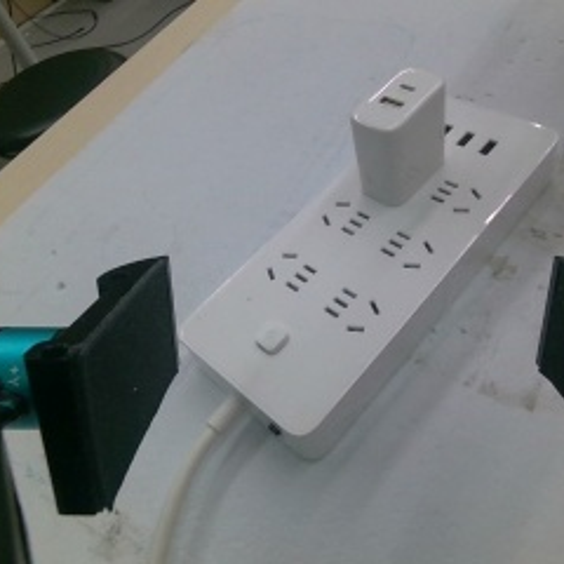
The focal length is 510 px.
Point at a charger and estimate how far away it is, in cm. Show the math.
Pixel: (398, 135)
Opposite edges: (398, 74), (398, 205)
Size in pixels = 205 − 74 = 131 px
True size ≈ 6.4 cm
Depth = focal length × true size ÷ size in pixels = 510 × 6.4 ÷ 131 = 24.9 cm
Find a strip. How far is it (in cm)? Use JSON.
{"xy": [367, 283], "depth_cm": 23.6}
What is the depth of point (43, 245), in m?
0.342
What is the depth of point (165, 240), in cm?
32.3
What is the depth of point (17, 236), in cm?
35.3
